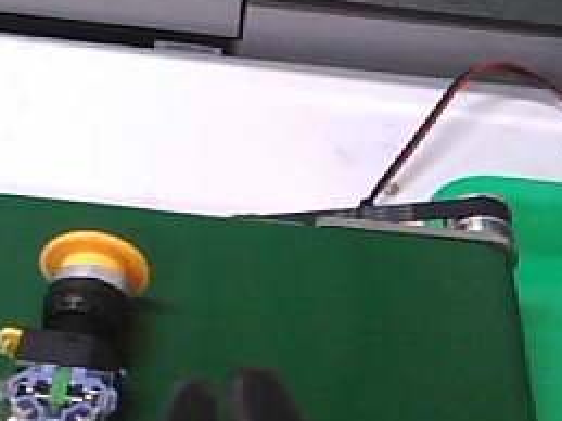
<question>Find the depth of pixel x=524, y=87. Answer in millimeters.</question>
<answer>Roughly 604 millimeters.</answer>
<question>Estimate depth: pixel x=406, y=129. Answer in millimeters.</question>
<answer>It's 568 millimeters away.</answer>
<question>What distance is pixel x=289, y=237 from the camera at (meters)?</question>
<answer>Estimated at 0.412 meters.</answer>
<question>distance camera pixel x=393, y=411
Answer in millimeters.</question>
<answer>Looks like 365 millimeters.</answer>
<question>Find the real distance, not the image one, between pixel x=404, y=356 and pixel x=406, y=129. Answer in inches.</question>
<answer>It comes to 8.3 inches.</answer>
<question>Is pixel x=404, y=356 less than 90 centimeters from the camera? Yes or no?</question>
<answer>Yes</answer>
